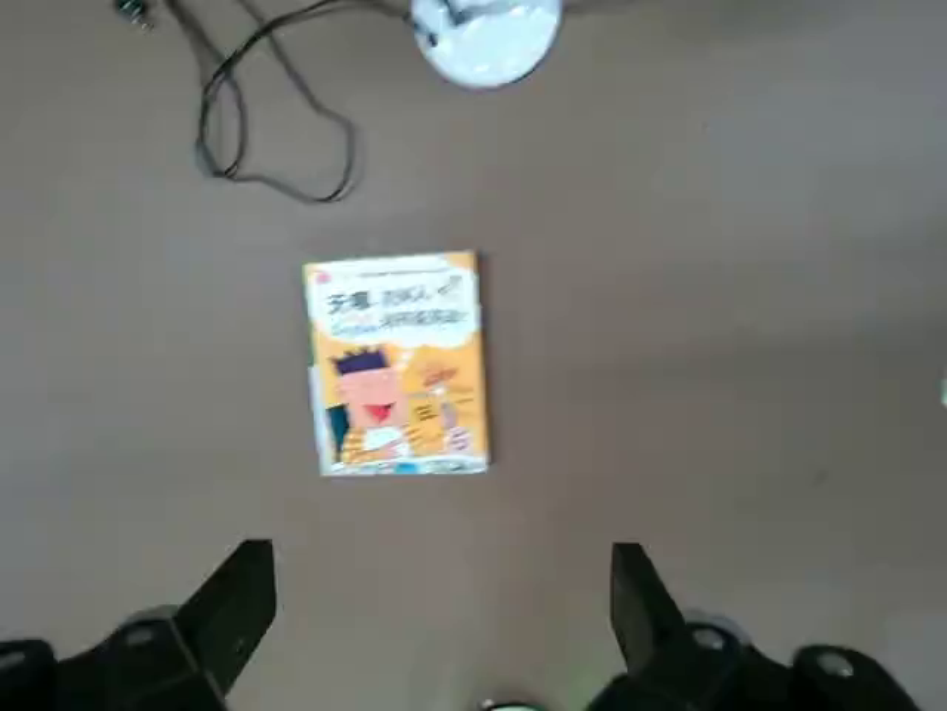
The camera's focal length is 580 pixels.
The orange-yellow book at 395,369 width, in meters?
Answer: 0.19m
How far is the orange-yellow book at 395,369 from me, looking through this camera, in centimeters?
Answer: 61cm
